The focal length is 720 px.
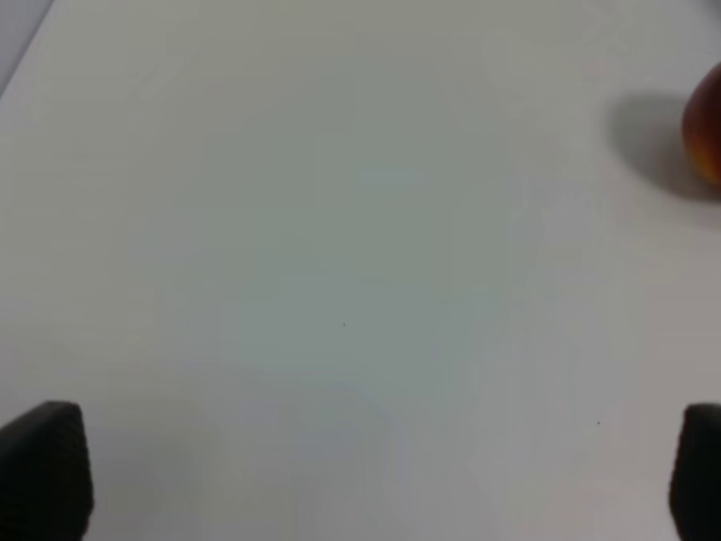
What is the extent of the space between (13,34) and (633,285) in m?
0.406

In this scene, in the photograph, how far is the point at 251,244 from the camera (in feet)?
1.311

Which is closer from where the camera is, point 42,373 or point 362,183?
point 42,373

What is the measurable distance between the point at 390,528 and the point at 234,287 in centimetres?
14.7

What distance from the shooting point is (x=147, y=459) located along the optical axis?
33.9 cm

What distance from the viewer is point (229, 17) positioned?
490 mm

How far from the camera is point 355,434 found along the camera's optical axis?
34.8 centimetres

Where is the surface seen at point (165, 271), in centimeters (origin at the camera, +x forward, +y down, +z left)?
(39.0, 0.0, 10.5)

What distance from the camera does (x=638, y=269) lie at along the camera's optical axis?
1.307ft

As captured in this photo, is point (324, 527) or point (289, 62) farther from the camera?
point (289, 62)

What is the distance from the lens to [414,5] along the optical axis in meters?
0.500

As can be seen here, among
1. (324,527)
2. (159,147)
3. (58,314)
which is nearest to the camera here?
(324,527)

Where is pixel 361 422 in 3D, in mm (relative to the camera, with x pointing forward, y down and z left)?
(351, 74, 0)

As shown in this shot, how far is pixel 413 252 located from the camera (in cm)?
40.0

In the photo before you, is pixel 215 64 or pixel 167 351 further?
pixel 215 64

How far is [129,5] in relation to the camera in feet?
1.618

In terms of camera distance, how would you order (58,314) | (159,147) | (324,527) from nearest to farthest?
(324,527) < (58,314) < (159,147)

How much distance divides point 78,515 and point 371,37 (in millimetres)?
417

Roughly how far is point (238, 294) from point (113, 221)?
86 mm

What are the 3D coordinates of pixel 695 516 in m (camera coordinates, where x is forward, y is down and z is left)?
(0.118, 0.040, -0.054)

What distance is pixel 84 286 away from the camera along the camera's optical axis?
384 mm

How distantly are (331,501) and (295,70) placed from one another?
272 millimetres

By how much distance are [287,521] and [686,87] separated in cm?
36.2
